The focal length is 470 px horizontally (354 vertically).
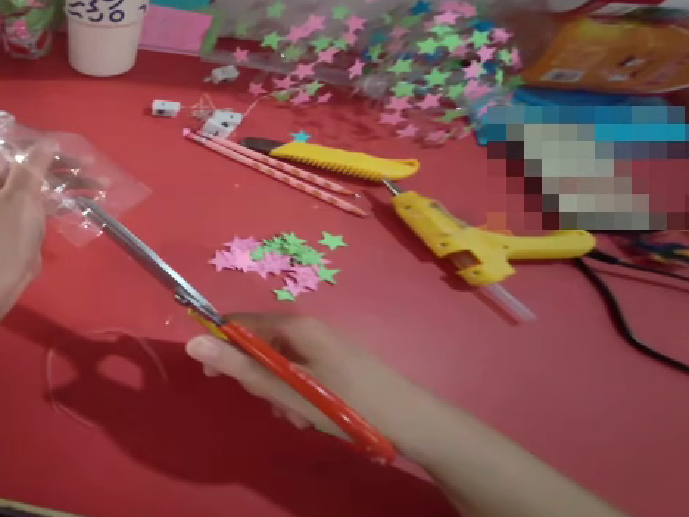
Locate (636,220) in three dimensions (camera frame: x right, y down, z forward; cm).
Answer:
(20.6, -4.5, 55.8)

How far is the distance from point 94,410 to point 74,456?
0.110ft

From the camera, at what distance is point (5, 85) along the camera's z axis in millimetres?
378

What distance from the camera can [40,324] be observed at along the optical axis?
270 millimetres

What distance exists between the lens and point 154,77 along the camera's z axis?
467 millimetres

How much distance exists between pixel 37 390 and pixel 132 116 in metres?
0.34

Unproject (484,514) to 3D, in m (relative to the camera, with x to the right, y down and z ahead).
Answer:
(0.047, 0.138, 0.263)

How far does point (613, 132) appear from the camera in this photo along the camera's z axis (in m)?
0.61

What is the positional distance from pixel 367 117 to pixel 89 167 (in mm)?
338

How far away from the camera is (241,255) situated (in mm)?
370

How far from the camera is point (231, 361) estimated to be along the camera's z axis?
0.22 metres

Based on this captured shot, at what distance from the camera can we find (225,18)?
1.662 feet

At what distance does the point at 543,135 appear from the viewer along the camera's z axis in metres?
0.58

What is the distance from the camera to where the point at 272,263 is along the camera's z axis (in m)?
0.38

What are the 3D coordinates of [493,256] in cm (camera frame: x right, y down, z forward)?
(9.2, -0.3, 44.2)
